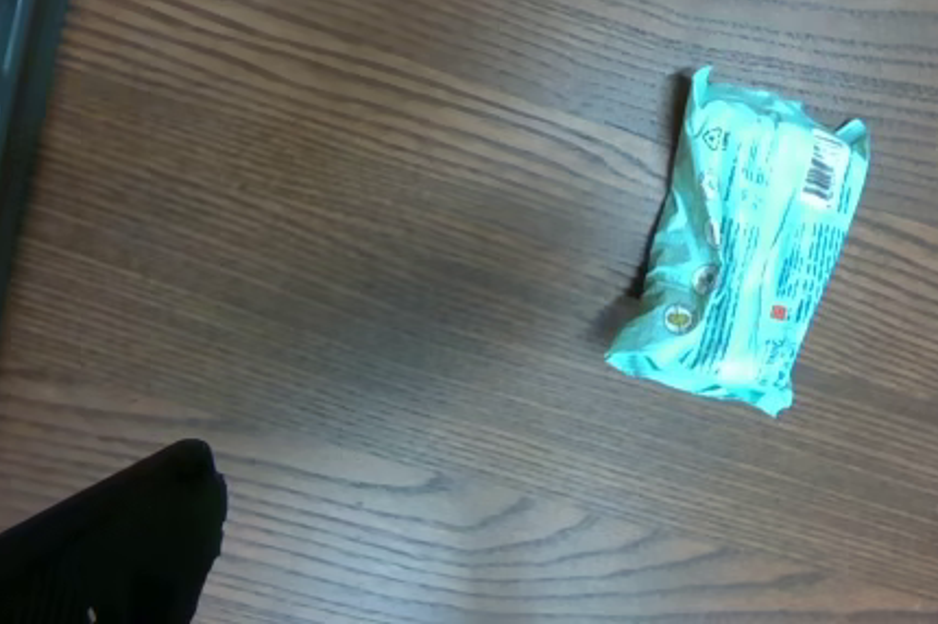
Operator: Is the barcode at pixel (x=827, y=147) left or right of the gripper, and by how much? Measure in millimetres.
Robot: right: 99 mm
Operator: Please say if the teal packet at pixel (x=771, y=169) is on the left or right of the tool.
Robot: right
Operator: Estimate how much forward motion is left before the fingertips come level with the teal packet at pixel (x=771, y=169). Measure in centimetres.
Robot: roughly 18.2 cm
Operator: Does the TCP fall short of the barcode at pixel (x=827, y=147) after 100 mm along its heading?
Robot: yes
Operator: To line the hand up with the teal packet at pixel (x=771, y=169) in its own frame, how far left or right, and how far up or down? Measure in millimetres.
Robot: right: 75 mm, down: 24 mm
